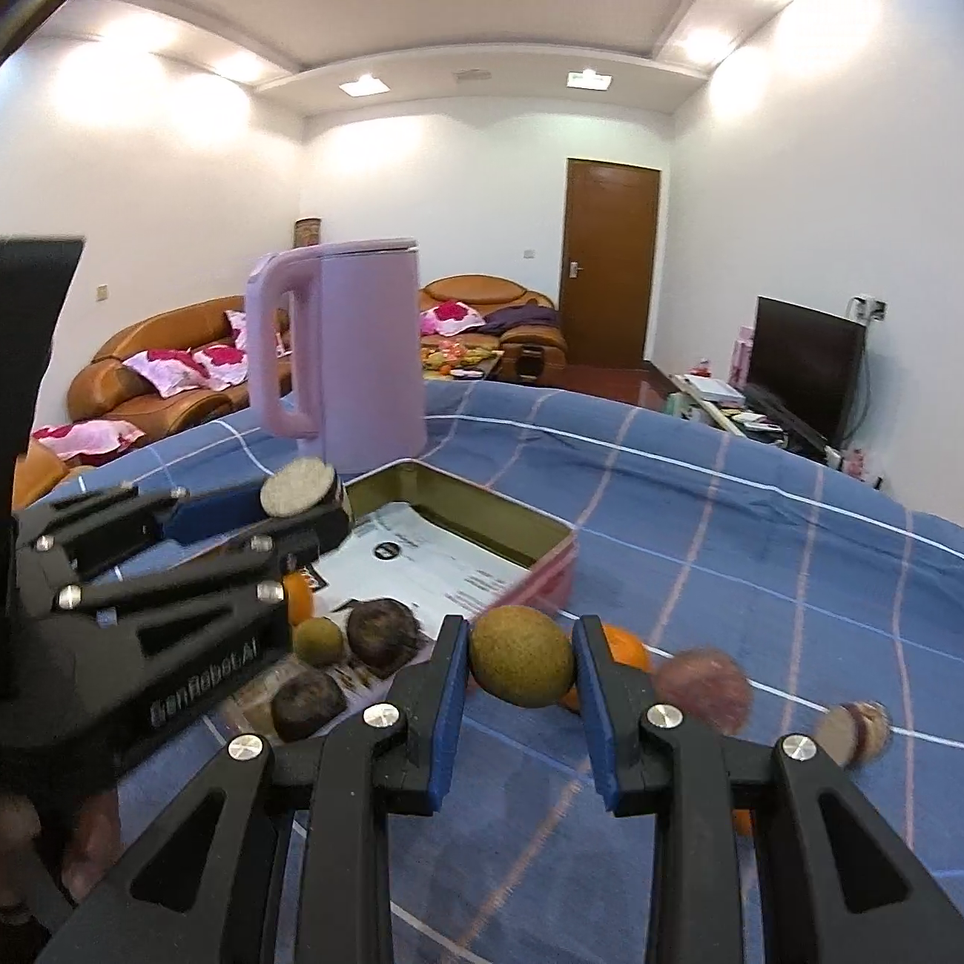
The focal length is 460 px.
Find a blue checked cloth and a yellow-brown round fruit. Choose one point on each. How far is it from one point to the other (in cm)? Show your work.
Blue checked cloth: at (839, 594), depth ~ 27.1 cm
Yellow-brown round fruit: at (521, 657), depth ~ 10.4 cm
Gap across the image ~ 23.8 cm
Depth gap = 27.1 - 10.4 = 16.7 cm
Total distance = sqrt(gap across the image**2 + depth gap**2) = sqrt(23.8**2 + 16.7**2) = 29.1 cm
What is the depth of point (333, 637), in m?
0.207
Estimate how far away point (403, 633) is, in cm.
20.4
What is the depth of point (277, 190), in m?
2.953
